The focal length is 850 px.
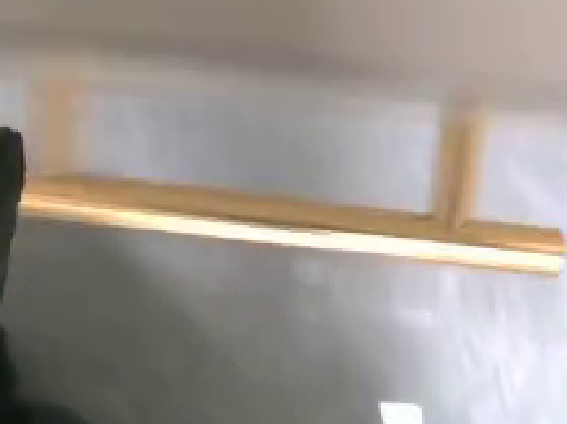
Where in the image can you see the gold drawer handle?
[291, 221]

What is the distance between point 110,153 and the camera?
0.633 meters

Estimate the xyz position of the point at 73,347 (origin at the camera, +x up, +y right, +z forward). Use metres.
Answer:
(-0.104, -0.161, 0.654)

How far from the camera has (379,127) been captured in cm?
63.2

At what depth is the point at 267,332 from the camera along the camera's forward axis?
65.0cm

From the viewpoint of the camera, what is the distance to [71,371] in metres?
0.655

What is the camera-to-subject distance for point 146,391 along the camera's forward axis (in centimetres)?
65.7

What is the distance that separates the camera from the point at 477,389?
64.9 cm

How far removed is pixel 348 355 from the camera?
65.0 centimetres

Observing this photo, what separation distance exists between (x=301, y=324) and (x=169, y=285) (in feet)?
0.342

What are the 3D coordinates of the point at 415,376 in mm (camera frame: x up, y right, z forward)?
(-125, 100, 649)

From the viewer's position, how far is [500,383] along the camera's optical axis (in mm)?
648
